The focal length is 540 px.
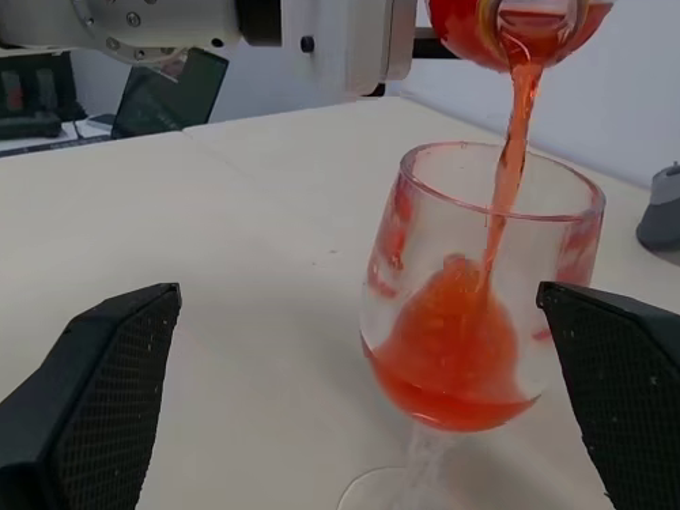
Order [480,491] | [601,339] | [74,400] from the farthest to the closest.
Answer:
1. [480,491]
2. [601,339]
3. [74,400]

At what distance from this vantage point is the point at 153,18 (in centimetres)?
22.0

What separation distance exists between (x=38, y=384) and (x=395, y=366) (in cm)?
14.2

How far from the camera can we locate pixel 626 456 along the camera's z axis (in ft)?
0.260

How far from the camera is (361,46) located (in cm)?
17.6

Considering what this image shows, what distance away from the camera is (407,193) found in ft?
0.590

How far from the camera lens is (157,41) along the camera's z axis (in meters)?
0.227

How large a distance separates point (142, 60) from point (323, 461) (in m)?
0.215

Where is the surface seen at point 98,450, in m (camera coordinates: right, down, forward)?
(-0.030, 0.024, 0.065)

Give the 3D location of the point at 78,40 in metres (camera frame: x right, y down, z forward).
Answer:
(-0.115, -0.095, 0.226)

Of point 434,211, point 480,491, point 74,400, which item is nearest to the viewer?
point 74,400

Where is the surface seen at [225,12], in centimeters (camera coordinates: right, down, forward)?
(-4.8, -10.2, 22.1)

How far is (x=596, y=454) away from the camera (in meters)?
0.087

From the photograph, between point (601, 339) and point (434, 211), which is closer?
point (601, 339)

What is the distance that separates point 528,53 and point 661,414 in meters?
0.138

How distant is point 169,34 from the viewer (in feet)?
0.740

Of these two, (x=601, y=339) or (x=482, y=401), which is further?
(x=482, y=401)

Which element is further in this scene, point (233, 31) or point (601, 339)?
point (233, 31)

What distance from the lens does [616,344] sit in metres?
0.083

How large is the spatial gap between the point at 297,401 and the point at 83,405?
0.260m

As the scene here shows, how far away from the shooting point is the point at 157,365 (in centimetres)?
8.9

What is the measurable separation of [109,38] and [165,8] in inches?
1.22

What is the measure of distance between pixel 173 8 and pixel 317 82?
8.0 centimetres
